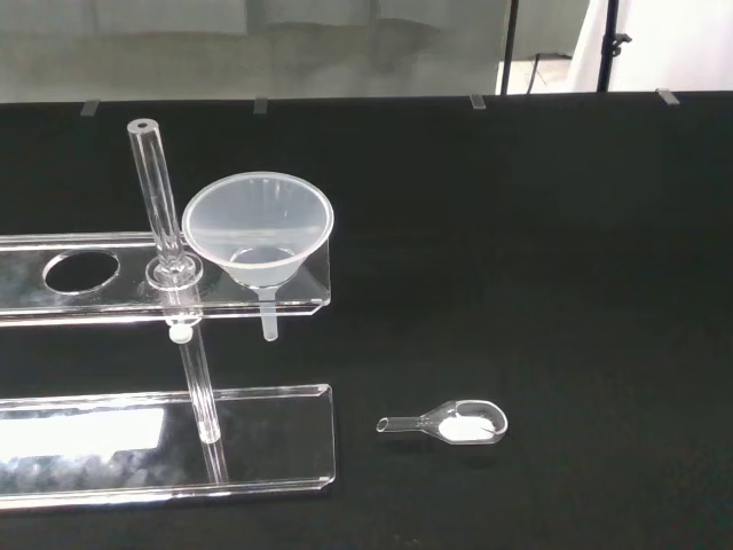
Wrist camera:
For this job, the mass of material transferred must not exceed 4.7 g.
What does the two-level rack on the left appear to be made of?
Clear plastic, such as acrylic
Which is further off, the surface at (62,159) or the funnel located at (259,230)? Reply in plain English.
Of the surface at (62,159) and the funnel located at (259,230), the more distant from the viewpoint is the surface at (62,159).
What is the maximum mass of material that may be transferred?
The maximum mass that may be transferred is 4.7 g.
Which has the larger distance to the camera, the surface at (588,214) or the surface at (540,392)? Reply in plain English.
Between the surface at (588,214) and the surface at (540,392), the one lying at greater depth is the surface at (588,214).
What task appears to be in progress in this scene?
Laboratory glassware and a funnel appear to be set out for transferring a white substance.
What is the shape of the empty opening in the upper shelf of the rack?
Round
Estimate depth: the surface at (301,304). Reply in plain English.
Measured from the camera, the surface at (301,304) is 0.427 m away.
